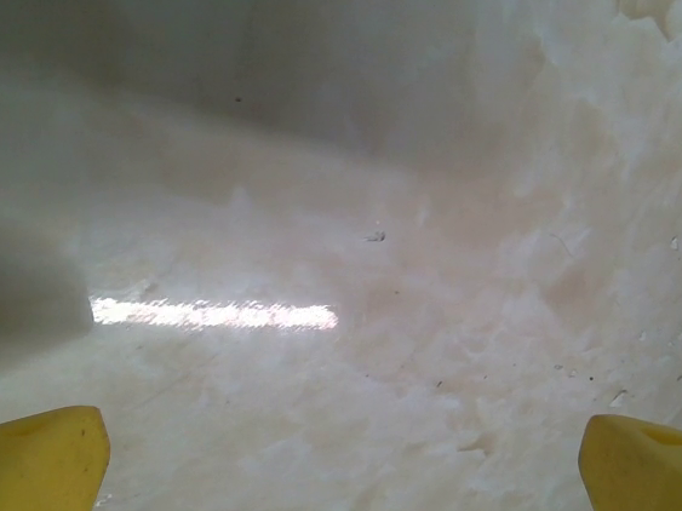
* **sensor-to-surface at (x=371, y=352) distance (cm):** 16.0
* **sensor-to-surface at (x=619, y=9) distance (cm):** 15.4
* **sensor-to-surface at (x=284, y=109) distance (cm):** 11.4
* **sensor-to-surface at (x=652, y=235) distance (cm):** 22.0
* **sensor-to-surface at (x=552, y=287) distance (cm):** 19.7
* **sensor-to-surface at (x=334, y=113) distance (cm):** 12.1
